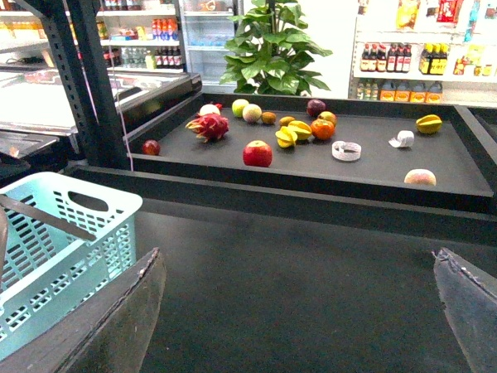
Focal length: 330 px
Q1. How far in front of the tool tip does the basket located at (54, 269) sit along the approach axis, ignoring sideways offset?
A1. ~23.6 centimeters

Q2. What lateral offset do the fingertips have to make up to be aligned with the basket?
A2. left: 28.5 centimeters

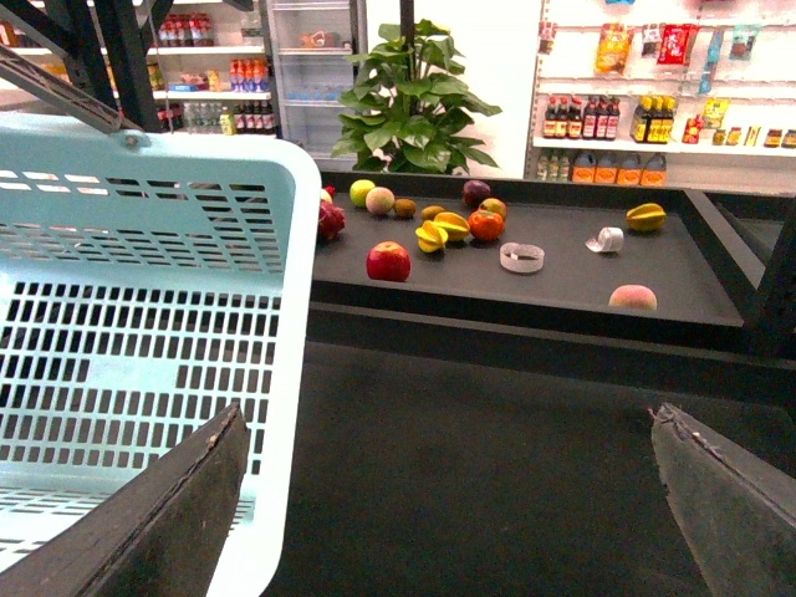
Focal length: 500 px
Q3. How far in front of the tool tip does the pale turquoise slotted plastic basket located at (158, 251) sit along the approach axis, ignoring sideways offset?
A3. ~33.6 centimeters

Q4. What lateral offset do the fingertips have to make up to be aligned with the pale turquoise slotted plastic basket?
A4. left: 22.8 centimeters

